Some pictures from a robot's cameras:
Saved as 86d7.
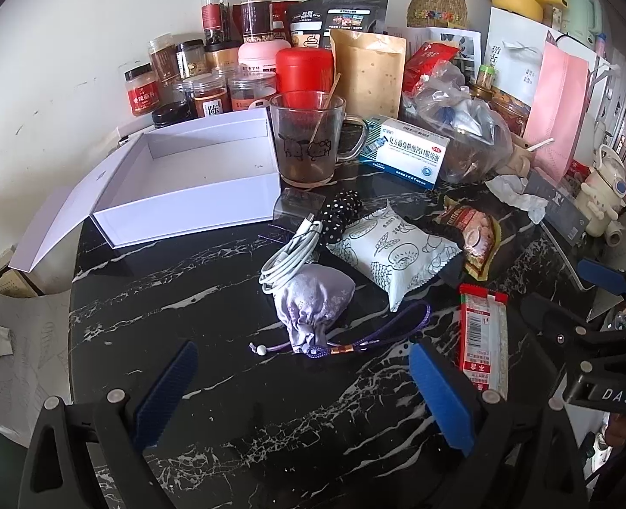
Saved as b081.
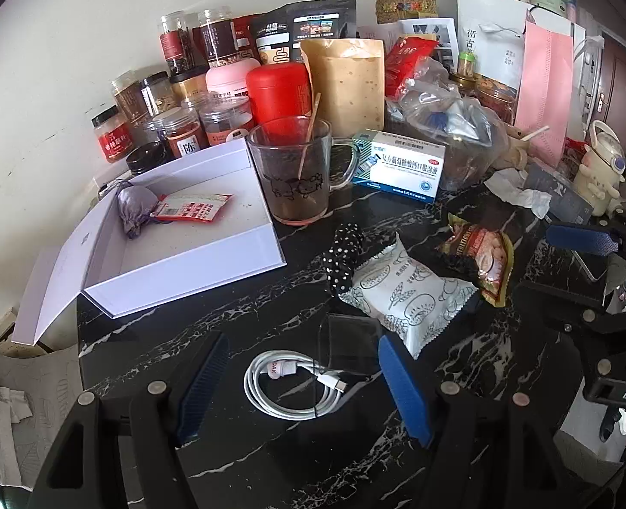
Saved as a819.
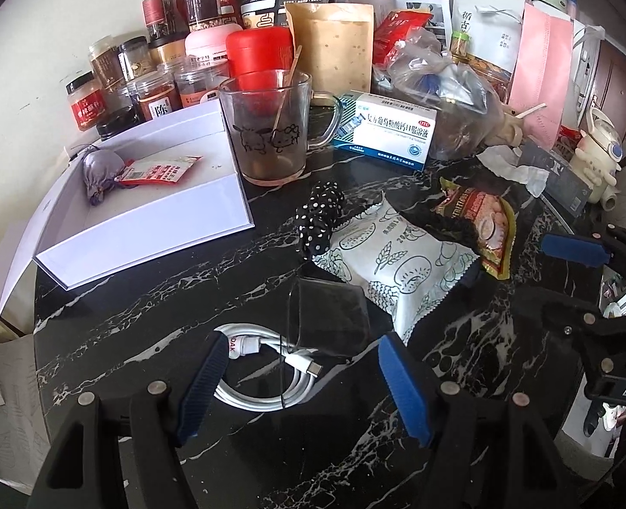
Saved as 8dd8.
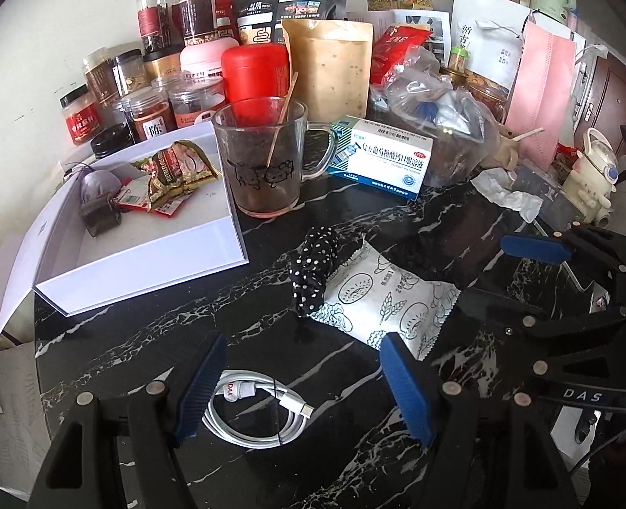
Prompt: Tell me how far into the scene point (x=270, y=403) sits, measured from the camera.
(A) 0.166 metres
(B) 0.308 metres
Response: (A) 0.166 metres

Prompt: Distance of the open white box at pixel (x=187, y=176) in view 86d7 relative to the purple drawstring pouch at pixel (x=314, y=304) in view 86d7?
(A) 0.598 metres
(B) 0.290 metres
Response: (B) 0.290 metres

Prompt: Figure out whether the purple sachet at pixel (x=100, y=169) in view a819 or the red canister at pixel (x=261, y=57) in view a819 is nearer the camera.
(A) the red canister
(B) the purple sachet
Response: (B) the purple sachet

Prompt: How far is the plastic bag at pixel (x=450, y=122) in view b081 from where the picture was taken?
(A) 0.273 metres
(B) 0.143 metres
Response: (A) 0.273 metres

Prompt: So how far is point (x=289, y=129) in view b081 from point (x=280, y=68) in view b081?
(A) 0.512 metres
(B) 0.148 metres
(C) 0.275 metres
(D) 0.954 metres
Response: (B) 0.148 metres

